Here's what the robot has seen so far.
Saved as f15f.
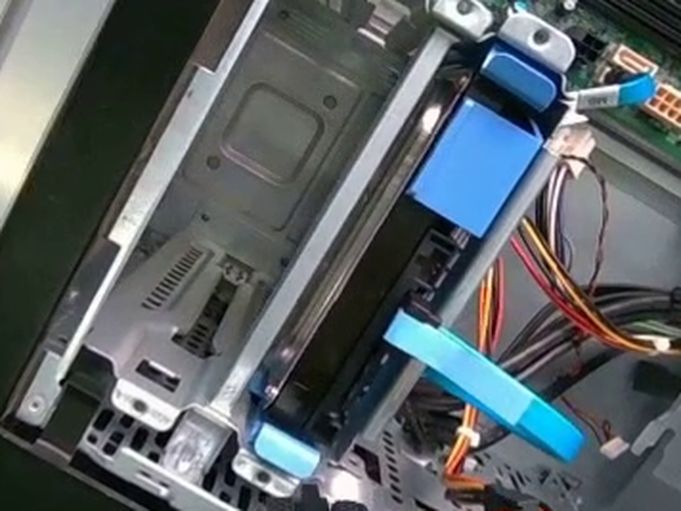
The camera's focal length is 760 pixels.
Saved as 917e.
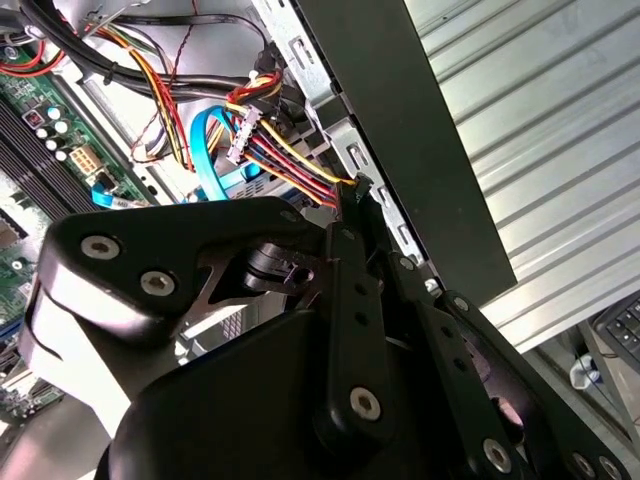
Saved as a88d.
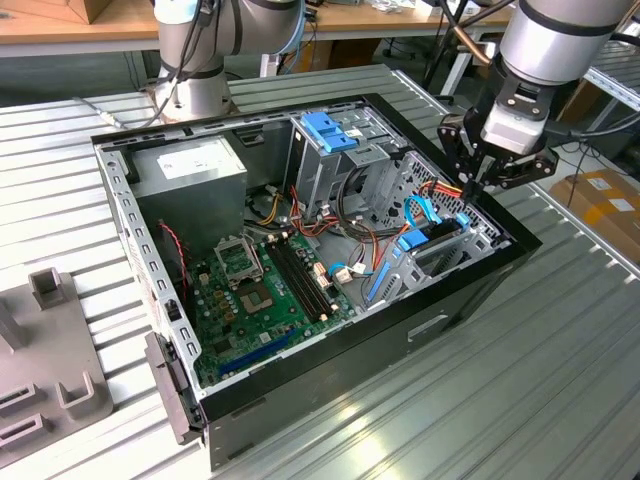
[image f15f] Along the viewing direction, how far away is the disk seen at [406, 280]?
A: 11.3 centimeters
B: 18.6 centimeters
B
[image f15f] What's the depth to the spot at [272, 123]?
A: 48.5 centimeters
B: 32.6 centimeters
B
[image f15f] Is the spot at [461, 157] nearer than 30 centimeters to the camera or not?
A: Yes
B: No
A
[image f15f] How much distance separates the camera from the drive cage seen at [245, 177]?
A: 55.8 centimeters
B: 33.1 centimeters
B
